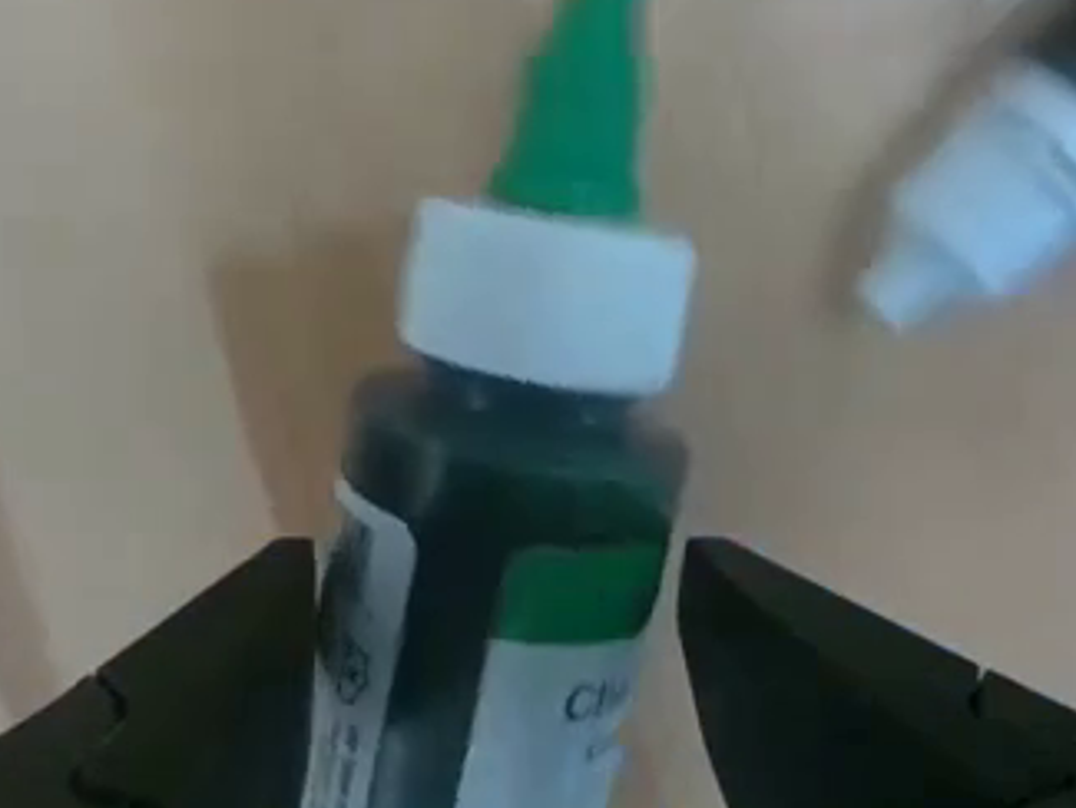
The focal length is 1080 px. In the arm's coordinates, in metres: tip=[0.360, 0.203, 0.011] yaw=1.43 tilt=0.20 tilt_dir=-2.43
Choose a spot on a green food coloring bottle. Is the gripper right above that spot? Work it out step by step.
Green food coloring bottle: pixel (494, 587)
Going straight down, the gripper lands at: (500, 575)
Gap right in the image ~ 0.000 m
Gap up in the image ~ 0.004 m
Image right, in the arm's axes = (cos(yaw), sin(yaw)) = (cos(1.43), sin(1.43)) = (0.140, 0.990)
Image up, in the arm's axes = (-sin(yaw), cos(yaw)) = (-0.990, 0.140)
Move = gap right * image right + gap up * image up = 0.000 * (0.140, 0.990) + 0.004 * (-0.990, 0.140) = (-0.004, 0.001) m
Target = tip + move = (0.360, 0.203) + (-0.004, 0.001) = (0.356, 0.204) m
Distance to move = sqrt((-0.004)**2 + 0.001**2) = 0.004 m
Lined up (within 0.02 m)? 0.004 < 0.02, so yes
